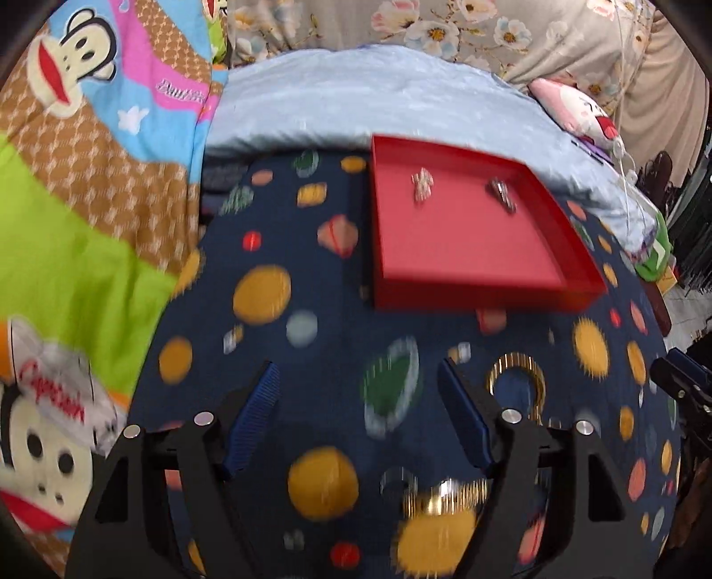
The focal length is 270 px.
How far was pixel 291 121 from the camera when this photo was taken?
0.350 metres

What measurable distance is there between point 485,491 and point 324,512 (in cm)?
11.2

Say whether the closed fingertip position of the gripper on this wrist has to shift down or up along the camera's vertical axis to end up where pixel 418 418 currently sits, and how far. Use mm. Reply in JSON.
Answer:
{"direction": "down", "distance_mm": 55}

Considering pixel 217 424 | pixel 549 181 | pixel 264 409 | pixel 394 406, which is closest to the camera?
pixel 217 424

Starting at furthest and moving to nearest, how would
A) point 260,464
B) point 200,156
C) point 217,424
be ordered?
point 200,156
point 260,464
point 217,424

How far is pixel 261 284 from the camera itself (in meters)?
0.229

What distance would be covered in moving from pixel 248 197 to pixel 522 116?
81.5 centimetres

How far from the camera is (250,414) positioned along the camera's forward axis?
0.082 metres

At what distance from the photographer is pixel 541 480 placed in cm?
13.7

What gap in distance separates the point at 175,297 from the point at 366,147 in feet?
1.026

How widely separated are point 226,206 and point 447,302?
10.52 inches

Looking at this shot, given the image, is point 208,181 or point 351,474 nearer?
point 351,474

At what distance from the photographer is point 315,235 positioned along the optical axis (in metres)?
0.266

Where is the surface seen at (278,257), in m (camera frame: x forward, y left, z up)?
(0.248, 0.072, 0.030)

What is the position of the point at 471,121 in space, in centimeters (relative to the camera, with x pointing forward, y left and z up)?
(43.6, -23.0, 33.4)

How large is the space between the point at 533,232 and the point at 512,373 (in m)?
0.209

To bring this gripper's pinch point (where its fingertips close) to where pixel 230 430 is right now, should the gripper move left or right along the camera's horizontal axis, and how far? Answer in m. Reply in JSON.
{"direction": "left", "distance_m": 0.037}

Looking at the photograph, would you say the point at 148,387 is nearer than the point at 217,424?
No

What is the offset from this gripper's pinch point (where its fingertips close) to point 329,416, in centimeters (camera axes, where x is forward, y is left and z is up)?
(4.0, 1.7, -5.0)

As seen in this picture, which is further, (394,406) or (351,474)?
(394,406)

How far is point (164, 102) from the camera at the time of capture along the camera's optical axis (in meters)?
0.297

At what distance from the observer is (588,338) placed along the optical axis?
0.697 ft

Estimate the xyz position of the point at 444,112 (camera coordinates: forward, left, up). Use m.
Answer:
(0.442, -0.175, 0.352)

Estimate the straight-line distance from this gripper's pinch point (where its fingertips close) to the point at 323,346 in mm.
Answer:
74

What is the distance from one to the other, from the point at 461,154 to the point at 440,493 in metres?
0.386

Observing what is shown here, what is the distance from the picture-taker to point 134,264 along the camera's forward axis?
0.227m

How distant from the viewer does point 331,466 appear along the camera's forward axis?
0.492ft
